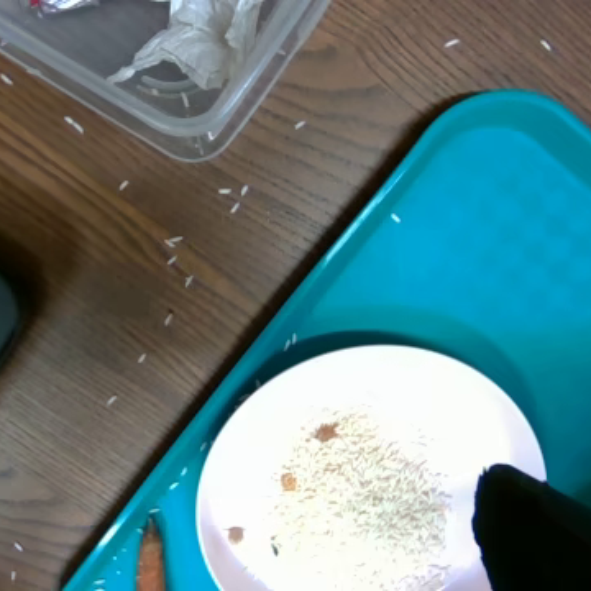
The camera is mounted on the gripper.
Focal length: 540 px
To grasp the teal tray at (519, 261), the jaws have to slide right.
Ignoring sideways offset, the teal tray is ahead of the fingertips along the tool axis by 18.7 cm.
